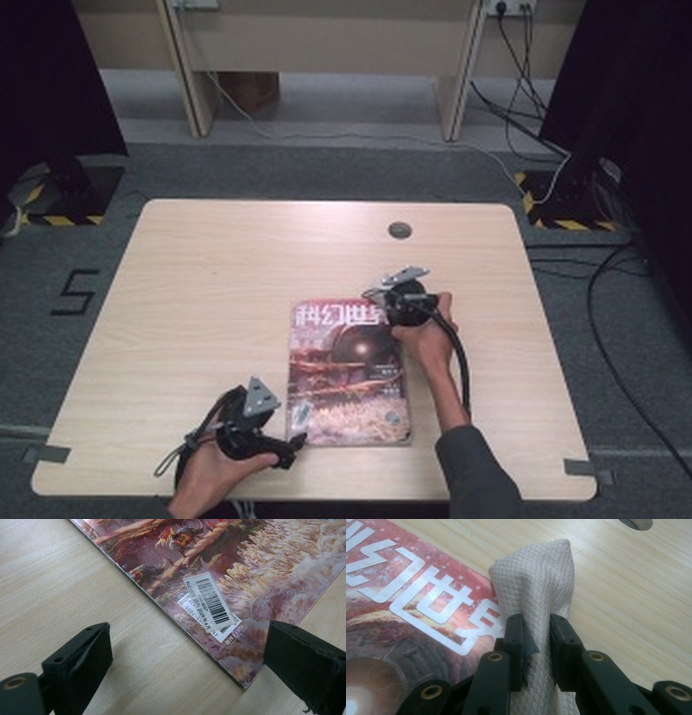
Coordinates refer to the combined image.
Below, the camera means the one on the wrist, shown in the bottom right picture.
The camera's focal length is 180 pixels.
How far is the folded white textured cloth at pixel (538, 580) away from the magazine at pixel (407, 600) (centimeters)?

~8.4 cm.

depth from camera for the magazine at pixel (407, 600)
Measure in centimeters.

~11.1 cm.

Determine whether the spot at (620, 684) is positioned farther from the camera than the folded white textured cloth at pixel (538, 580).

No.

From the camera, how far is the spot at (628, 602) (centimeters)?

~15.1 cm.

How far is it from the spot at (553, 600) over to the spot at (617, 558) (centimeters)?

~11.9 cm.

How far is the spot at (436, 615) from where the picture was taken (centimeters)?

~11.1 cm.

